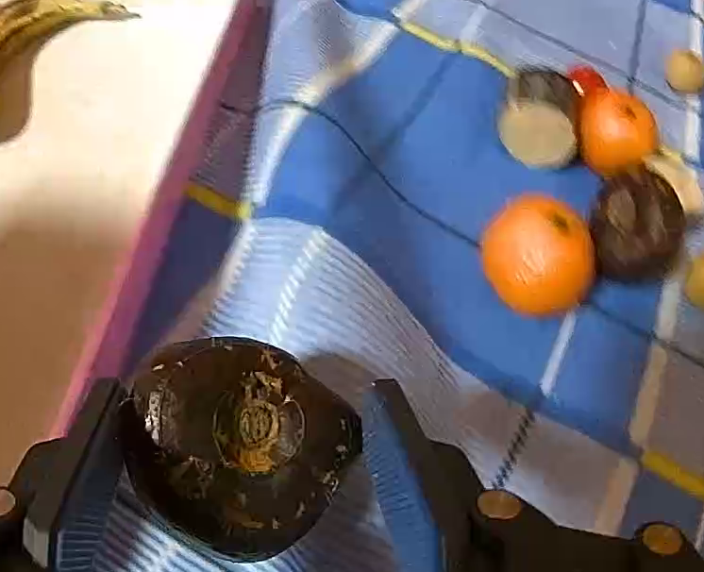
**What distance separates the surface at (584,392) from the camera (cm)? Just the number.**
18.6

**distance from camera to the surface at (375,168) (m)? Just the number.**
0.214

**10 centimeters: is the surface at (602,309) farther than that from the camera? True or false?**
true

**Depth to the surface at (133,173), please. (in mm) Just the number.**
216

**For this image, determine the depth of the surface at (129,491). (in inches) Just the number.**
6.0

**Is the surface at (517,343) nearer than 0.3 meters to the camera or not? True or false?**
true

